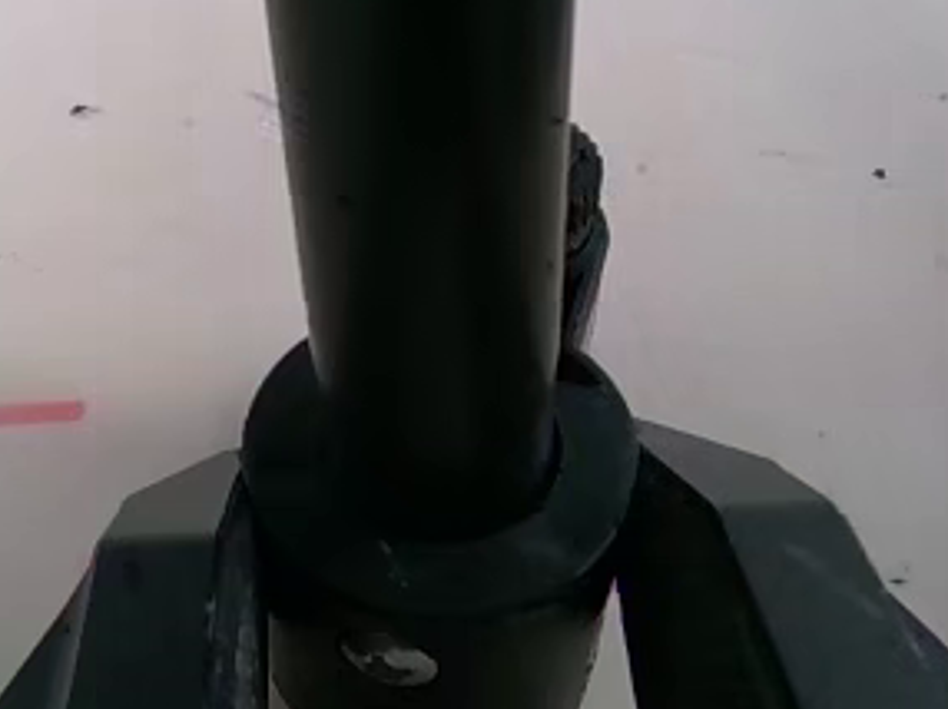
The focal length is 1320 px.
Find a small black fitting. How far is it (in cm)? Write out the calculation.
Pixel: (422, 654)
Edge pixels: (259, 557), (607, 570)
Span in pixels = √((607 − 259)² + (570 − 557)²) = 348 px
True span ≈ 2.2 cm
Depth = focal length × true span ÷ span in pixels = 1320 × 2.2 ÷ 348 = 8.3 cm
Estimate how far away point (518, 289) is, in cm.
7.2
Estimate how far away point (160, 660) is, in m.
0.068
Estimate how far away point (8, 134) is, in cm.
14.6
